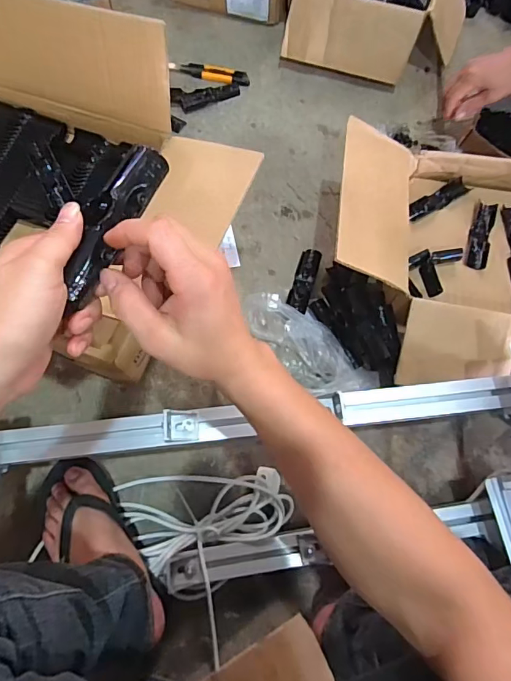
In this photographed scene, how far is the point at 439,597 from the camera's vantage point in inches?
12.72

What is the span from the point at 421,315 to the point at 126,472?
1.646 ft

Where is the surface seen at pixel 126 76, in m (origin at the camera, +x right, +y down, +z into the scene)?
(-0.164, -0.336, 0.532)

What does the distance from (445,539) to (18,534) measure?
619 millimetres

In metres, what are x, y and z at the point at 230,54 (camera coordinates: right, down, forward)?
(-0.060, -0.677, 0.992)

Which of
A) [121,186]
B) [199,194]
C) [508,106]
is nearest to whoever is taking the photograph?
[121,186]

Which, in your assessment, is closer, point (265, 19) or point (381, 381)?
point (381, 381)

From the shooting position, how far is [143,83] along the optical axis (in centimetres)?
53.0

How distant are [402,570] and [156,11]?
122.0cm

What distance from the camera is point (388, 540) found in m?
0.333

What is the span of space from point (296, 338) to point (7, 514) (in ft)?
1.675

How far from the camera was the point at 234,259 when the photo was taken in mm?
818

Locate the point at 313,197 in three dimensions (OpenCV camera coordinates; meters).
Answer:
(0.113, -0.285, 0.870)

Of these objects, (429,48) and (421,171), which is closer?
(421,171)

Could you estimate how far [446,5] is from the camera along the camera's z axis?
0.954 metres

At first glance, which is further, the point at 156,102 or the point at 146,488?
the point at 146,488

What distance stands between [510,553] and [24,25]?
2.968 feet

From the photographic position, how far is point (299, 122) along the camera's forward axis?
91.8 centimetres

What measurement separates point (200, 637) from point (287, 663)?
0.517 ft

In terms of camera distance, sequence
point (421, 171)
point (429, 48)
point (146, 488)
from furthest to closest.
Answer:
point (429, 48)
point (421, 171)
point (146, 488)

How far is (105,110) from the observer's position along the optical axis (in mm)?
588

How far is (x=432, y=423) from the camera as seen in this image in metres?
0.744

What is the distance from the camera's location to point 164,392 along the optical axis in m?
0.744
